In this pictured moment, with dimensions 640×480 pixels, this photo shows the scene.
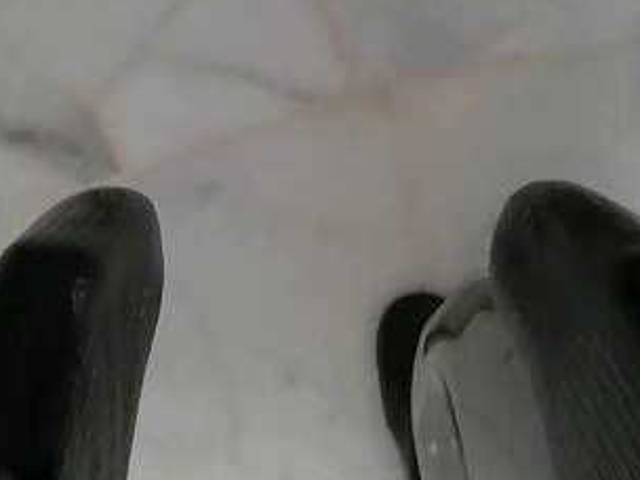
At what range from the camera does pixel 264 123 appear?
67.4cm

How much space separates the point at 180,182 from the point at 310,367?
0.177 meters

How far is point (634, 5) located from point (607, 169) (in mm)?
134

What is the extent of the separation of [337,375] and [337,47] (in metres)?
0.258

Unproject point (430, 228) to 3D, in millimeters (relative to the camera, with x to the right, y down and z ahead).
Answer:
(85, -9, 668)

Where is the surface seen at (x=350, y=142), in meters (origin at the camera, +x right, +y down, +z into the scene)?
(0.023, -0.077, 0.672)

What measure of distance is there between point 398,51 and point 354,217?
0.138m

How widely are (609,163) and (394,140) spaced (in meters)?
0.166

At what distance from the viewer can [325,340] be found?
667 mm

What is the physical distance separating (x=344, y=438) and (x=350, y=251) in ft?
0.466

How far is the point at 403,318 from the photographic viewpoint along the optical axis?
0.667 m

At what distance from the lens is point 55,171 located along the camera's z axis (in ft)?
2.219

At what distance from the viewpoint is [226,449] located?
66.7 cm

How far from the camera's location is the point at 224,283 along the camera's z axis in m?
0.670

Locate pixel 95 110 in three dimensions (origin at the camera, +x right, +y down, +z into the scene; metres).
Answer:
(-0.183, -0.104, 0.678)

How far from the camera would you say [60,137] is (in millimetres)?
678

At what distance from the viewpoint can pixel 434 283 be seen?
66.7cm

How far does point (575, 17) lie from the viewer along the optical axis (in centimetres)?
67.4
